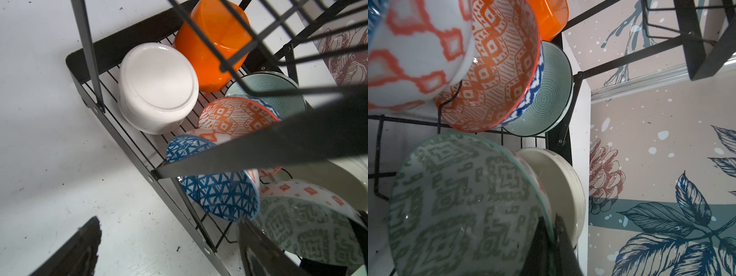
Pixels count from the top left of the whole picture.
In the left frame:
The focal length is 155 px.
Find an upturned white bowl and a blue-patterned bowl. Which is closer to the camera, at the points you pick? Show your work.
Upturned white bowl: at (157, 85), depth: about 18.3 cm
Blue-patterned bowl: at (222, 195), depth: about 21.0 cm
Depths: 18.3 < 21.0
Answer: upturned white bowl
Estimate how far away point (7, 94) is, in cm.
20.4
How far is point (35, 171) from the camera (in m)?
0.191
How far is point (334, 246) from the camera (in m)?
0.194
